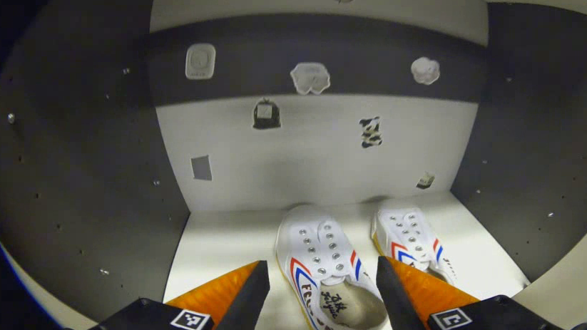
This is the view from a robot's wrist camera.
back panel visible? Answer in JSON.
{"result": true}
How far back from the lens is the spot at (294, 120)? (in inches) Answer in JSON.
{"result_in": 11.5}
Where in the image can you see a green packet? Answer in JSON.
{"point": null}
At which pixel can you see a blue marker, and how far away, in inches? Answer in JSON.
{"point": null, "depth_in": null}
